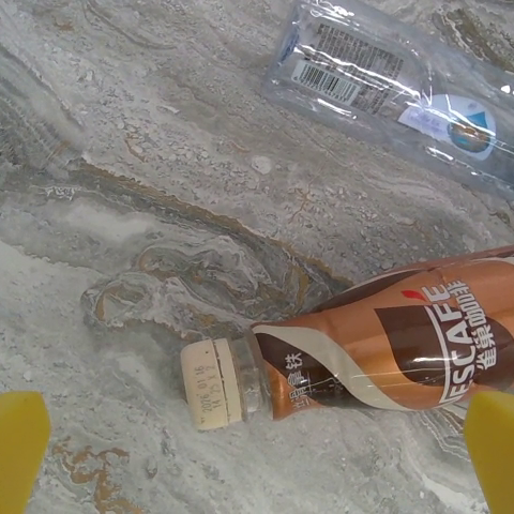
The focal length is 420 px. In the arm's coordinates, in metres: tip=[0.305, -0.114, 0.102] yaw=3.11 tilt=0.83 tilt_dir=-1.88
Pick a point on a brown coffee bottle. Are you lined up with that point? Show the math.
Brown coffee bottle: pixel (405, 343)
Going straight down, the gripper lands at: (207, 412)
Error right in the picture ≈ 0.066 m
Error up in the picture ≈ 0.023 m
Picture right, in the arm's axes = (cos(yaw), sin(yaw)) = (cos(3.11), sin(3.11)) = (-1.000, 0.032)
Picture up, in the arm's axes = (-sin(yaw), cos(yaw)) = (-0.032, -1.000)
Move = error right × picture right + error up × picture up = 0.066 × (-1.000, 0.032) + 0.023 × (-0.032, -1.000) = (-0.067, -0.021) m
Target = tip + move = (0.305, -0.114) + (-0.067, -0.021) = (0.238, -0.135) m
Distance to move = √((-0.067)² + (-0.021)²) = 0.070 m
Lined up (within 0.02 m)? 0.070 ≥ 0.02, so no
